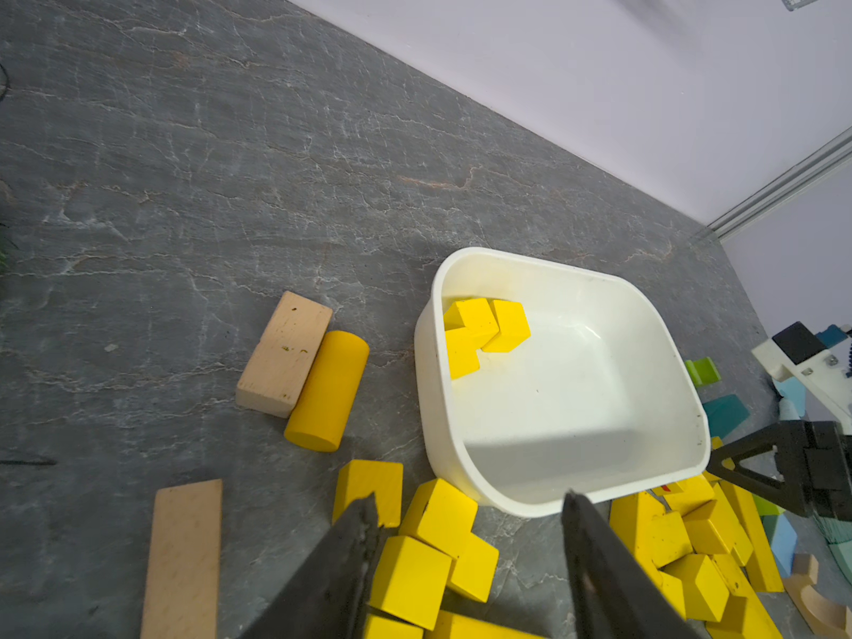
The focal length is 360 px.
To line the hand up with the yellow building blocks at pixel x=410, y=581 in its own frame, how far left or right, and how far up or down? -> left by 25 mm, down by 103 mm
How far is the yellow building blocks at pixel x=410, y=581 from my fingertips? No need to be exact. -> 113 mm
